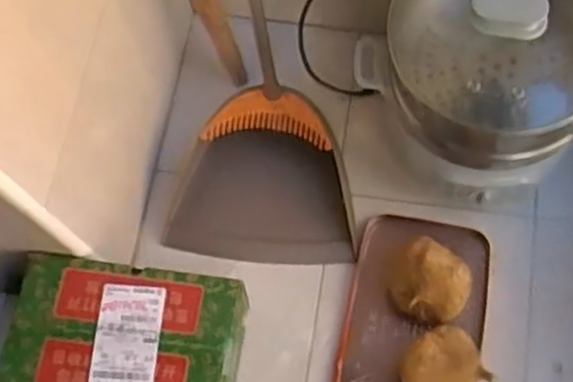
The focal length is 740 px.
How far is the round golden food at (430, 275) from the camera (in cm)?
100.5
